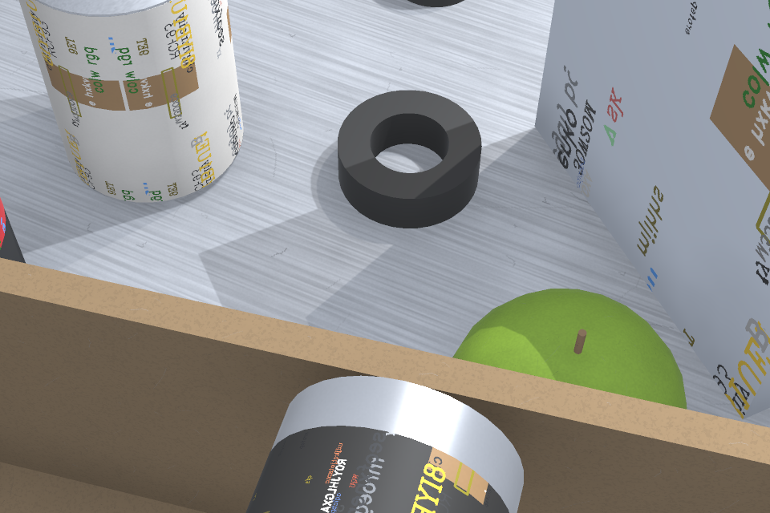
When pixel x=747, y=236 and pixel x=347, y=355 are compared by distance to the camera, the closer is pixel x=347, y=355.
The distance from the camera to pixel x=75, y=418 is 14.9 in.
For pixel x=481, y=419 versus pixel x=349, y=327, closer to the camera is pixel x=481, y=419.
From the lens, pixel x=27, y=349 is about 13.8 in away.
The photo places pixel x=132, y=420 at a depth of 14.6 in.
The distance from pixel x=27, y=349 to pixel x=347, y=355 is 3.9 in.
